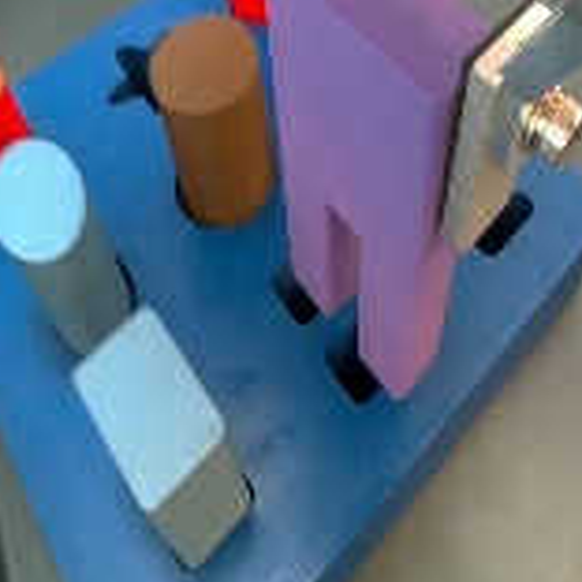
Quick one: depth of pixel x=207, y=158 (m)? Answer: 0.220 m.
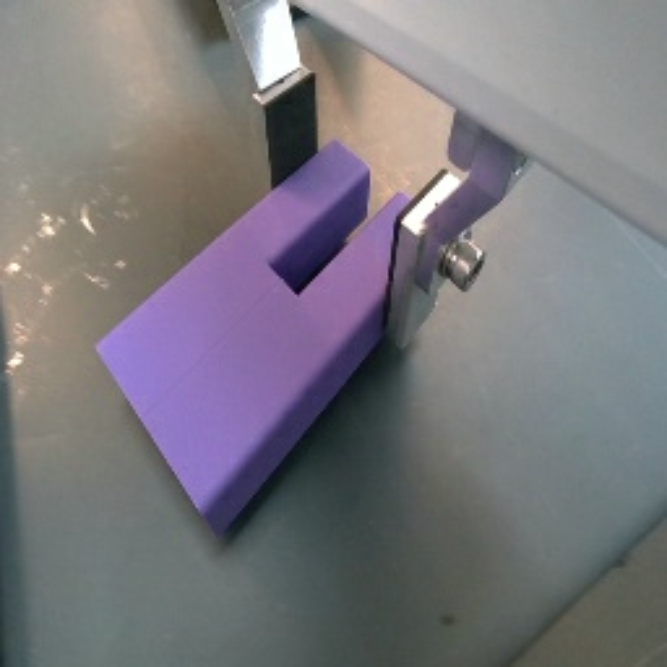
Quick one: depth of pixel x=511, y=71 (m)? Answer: 0.064 m.
